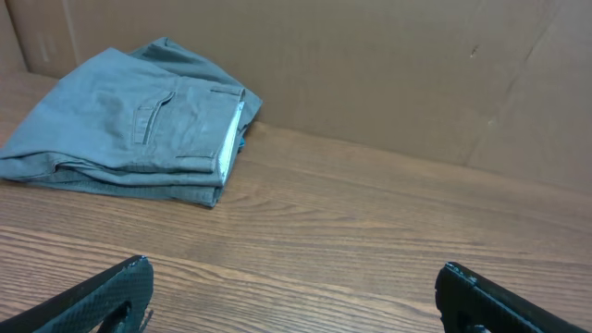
Looking through the camera, the brown cardboard wall at (371,64) is about 21.4 inches away.
The offset in depth of pixel (424,52) relative to pixel (558,258) is 4.0 inches.
Comparing pixel (215,301) and pixel (386,230), the more distant object is pixel (386,230).
Of pixel (176,316) and pixel (299,51), the camera is farther from pixel (299,51).
Relative to the camera, pixel (463,130) sits at a depth of 23.6 inches.
Taking depth into account, the brown cardboard wall at (371,64) and pixel (299,51) are 5.2 inches apart.
